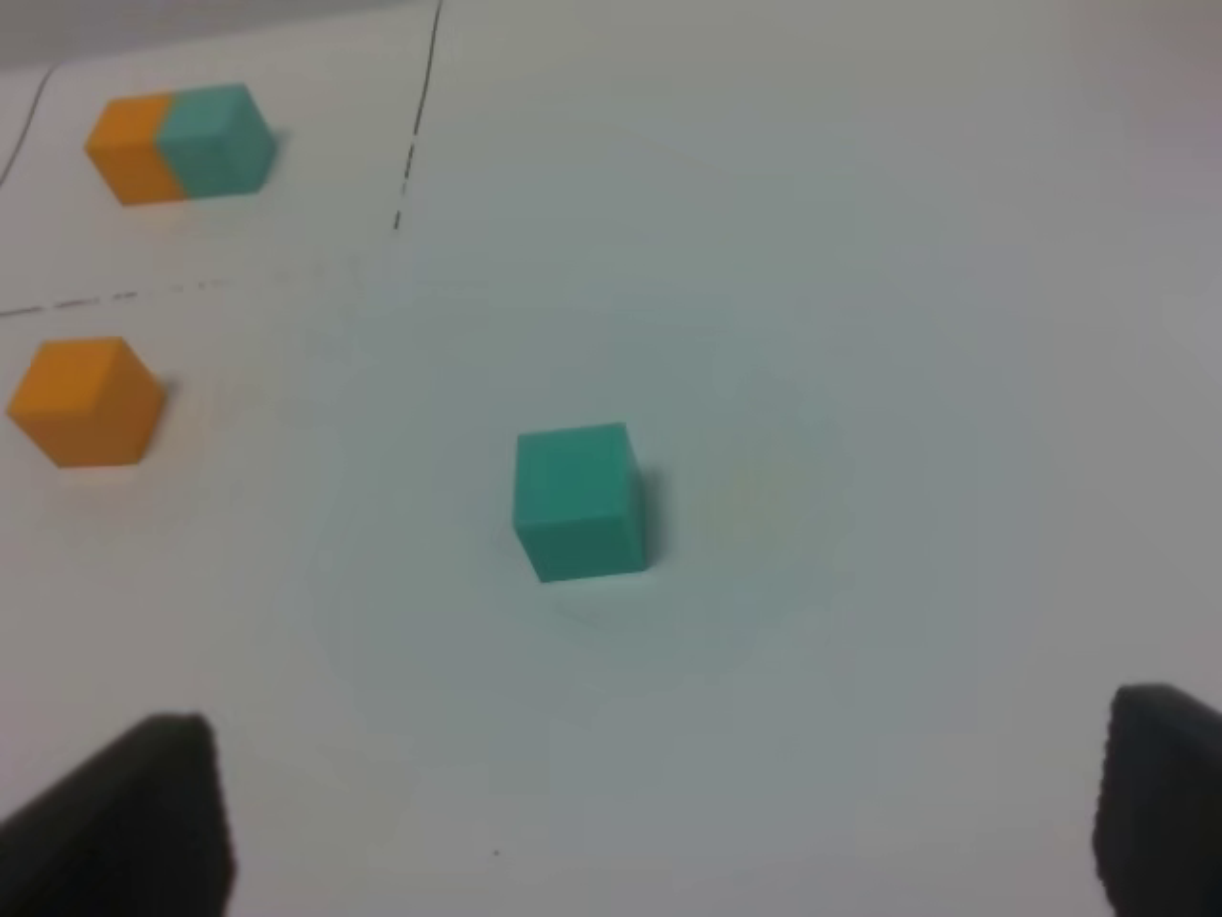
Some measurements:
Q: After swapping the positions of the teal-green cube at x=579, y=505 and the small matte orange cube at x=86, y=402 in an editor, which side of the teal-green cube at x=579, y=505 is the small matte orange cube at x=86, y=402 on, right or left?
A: right
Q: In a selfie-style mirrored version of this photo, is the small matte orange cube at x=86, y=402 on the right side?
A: yes
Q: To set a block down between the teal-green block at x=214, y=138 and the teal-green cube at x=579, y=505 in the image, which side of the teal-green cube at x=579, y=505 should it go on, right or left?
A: left
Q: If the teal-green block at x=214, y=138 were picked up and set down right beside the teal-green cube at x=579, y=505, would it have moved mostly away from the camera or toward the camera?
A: toward the camera
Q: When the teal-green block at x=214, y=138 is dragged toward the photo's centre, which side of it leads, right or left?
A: right
